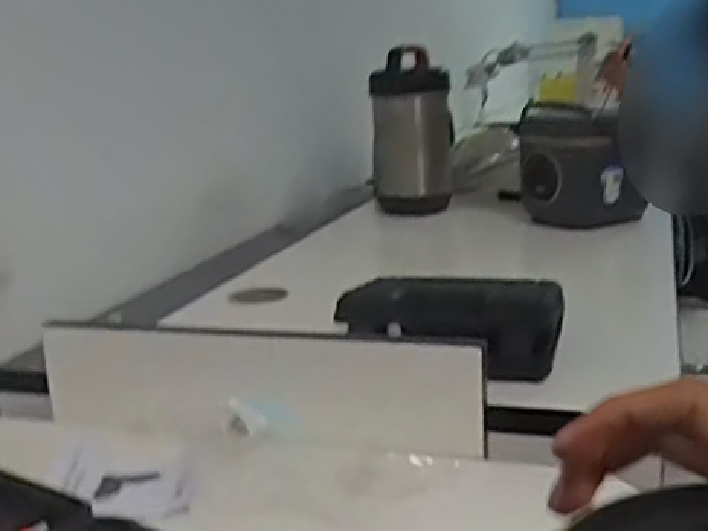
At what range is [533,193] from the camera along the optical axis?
1.501m

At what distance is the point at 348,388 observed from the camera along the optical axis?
69.0 centimetres

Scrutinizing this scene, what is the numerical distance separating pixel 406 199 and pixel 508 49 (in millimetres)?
368

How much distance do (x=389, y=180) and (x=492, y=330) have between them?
3.170ft

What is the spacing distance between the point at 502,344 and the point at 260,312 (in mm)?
462

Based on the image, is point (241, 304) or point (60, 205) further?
point (60, 205)

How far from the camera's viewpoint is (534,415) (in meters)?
0.738

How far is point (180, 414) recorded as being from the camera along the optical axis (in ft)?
2.380

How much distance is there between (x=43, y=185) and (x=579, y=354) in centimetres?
121.1

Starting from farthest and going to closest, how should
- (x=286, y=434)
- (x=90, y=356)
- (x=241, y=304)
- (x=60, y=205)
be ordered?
(x=60, y=205) → (x=241, y=304) → (x=90, y=356) → (x=286, y=434)

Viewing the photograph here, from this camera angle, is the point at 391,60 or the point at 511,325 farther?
the point at 391,60

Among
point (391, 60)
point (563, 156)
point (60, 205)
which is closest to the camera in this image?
point (563, 156)

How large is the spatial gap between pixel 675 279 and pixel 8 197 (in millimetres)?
1345

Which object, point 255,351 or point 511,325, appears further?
point 511,325

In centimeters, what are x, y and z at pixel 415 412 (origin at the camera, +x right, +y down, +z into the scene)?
(4.9, 11.6, 68.2)

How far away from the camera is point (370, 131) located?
5.450ft

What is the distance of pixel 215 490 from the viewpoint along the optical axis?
2.065 ft

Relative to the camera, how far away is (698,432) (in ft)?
0.771

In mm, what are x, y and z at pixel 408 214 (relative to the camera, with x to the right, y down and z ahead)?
(105, -99, 1670)

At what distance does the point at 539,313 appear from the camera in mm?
782

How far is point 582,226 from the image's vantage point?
1511 millimetres

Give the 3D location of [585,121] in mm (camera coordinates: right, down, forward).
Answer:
(379, -236, 1410)

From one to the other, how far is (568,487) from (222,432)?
18.58 inches
